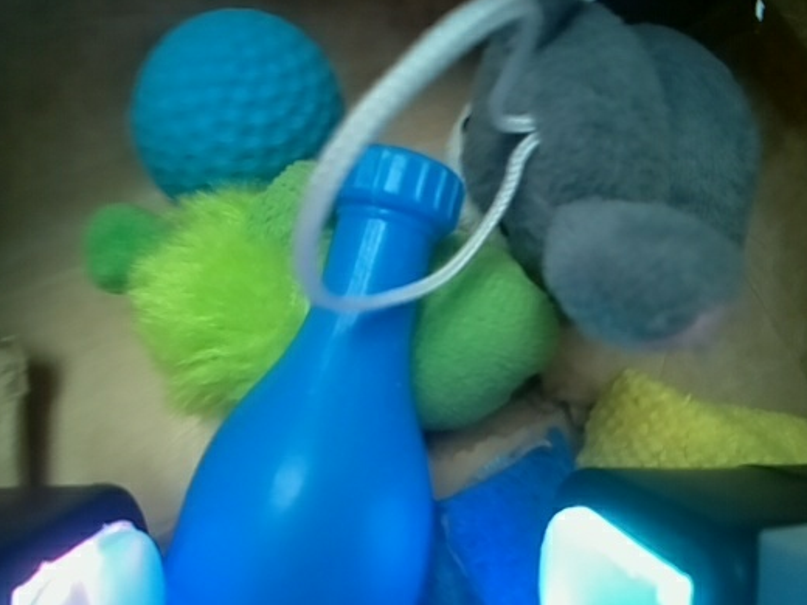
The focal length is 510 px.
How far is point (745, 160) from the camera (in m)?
0.072
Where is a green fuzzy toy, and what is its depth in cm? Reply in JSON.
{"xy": [222, 293], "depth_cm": 7.4}
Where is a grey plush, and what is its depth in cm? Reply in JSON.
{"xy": [633, 148], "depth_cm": 6.1}
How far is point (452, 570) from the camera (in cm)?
6.9
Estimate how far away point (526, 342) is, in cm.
6.9
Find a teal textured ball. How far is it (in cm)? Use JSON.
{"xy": [233, 101], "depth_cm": 8.3}
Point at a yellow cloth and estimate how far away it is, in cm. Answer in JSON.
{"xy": [688, 428], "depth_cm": 7.8}
